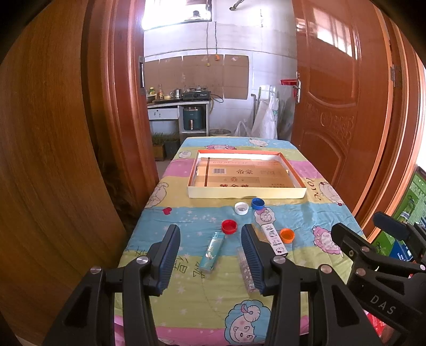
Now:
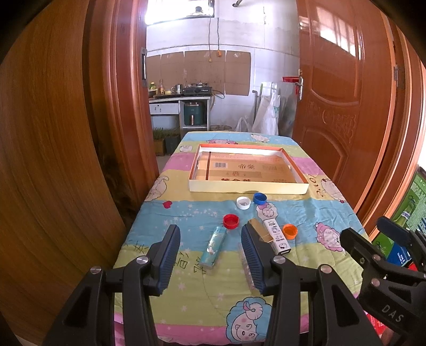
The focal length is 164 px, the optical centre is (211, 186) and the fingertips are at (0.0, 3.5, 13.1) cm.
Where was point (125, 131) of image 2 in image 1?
[125, 138]
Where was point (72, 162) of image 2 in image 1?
[73, 170]
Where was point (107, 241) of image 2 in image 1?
[108, 246]
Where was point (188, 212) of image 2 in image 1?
[187, 218]
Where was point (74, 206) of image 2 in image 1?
[75, 213]
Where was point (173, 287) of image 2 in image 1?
[173, 290]
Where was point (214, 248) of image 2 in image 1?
[213, 253]
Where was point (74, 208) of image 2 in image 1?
[75, 215]
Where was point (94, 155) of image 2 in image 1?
[93, 162]
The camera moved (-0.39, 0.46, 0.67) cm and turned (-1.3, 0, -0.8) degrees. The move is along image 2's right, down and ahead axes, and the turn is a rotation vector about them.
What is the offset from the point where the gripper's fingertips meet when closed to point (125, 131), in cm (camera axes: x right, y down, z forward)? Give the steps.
In image 1: (125, 138)
Lens distortion: too large to triangulate
Depth: about 27.8 cm
Right of the camera: about -16.9 cm
Down from the camera: about -10.8 cm
Offset = (right, down, depth) - fingertips = (-16.9, -10.8, 27.8) - (0.0, 3.5, 13.1) = (-16.9, -14.3, 14.7) cm
Between the fingers? no
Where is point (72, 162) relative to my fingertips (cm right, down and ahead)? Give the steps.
In image 1: (73, 170)
Lens distortion: too large to triangulate
Depth: about 15.6 cm
Right of the camera: about -18.3 cm
Down from the camera: about -3.1 cm
Offset = (right, down, depth) - fingertips = (-18.3, -3.1, 15.6) - (0.0, 3.5, 13.1) = (-18.3, -6.6, 2.5) cm
Between the fingers? no
